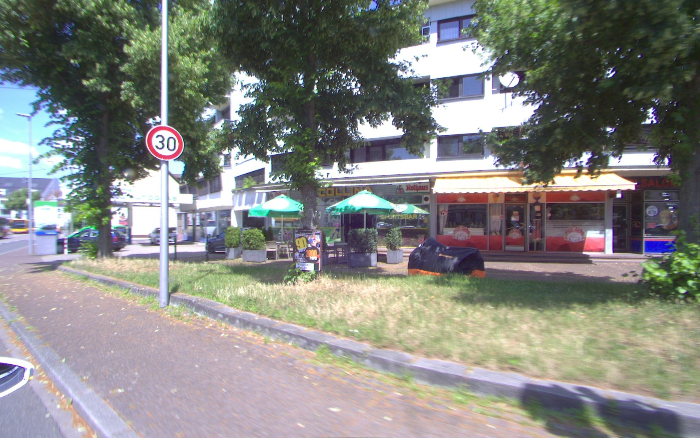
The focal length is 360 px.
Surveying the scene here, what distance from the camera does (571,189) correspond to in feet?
42.6

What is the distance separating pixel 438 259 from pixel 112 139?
1455 centimetres

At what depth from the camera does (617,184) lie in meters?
12.7

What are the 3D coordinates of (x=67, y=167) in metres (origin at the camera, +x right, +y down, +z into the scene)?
(-10.11, -1.98, 12.78)

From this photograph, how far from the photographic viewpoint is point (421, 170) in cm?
1722

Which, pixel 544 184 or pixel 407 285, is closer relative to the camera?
pixel 544 184

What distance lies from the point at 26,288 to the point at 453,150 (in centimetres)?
1595

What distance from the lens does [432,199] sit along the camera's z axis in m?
17.1

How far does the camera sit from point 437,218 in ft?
55.9

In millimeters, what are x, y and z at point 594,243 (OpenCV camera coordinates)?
(10349, 727, 15157)

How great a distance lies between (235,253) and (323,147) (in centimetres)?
847

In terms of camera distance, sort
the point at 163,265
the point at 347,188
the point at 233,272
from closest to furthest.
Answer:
the point at 233,272
the point at 163,265
the point at 347,188

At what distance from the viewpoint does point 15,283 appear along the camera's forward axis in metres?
9.41

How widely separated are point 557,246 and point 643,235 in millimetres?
3349

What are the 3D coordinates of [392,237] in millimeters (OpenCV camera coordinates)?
(1672, 460, 14134)

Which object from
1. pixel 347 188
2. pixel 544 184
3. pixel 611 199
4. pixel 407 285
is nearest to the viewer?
pixel 544 184

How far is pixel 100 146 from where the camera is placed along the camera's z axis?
12.7 meters

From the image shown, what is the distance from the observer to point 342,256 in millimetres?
17032

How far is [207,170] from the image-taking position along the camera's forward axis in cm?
1453

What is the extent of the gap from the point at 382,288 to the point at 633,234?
17615mm

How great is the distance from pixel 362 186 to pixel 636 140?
11.9 metres

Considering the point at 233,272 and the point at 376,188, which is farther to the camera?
the point at 376,188

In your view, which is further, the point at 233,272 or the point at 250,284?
the point at 233,272
